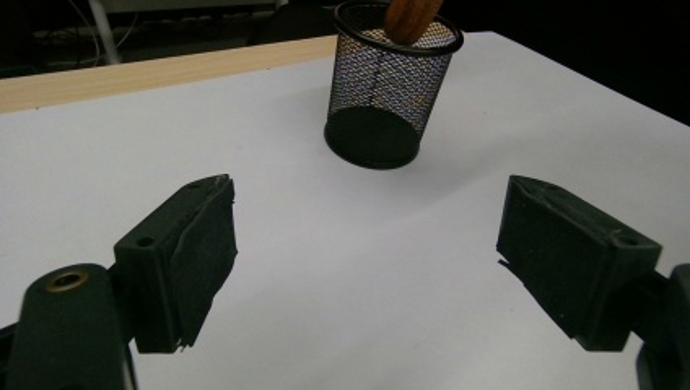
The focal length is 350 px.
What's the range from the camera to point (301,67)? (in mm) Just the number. 385
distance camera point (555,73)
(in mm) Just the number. 471
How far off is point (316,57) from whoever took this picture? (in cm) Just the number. 43.3
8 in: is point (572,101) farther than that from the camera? yes
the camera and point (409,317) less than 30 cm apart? yes
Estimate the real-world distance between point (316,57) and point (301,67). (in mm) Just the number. 58
